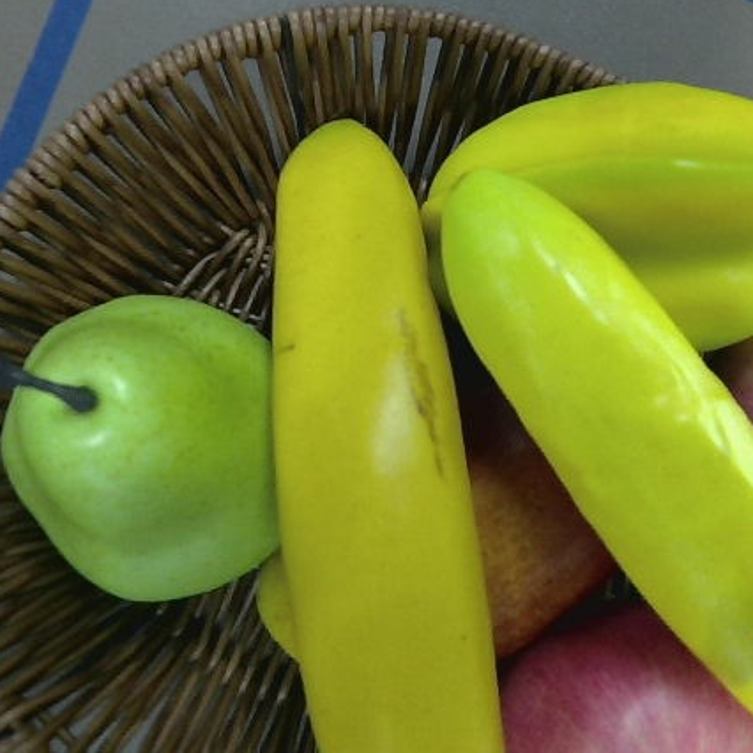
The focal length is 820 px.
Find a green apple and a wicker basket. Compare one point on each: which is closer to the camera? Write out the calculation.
Green apple: at (138, 456), depth ~ 16.2 cm
Wicker basket: at (145, 195), depth ~ 22.9 cm
Comparison: 16.2 < 22.9
Closer to the camera: green apple
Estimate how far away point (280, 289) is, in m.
0.192
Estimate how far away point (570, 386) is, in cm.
16.2
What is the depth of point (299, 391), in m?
0.175
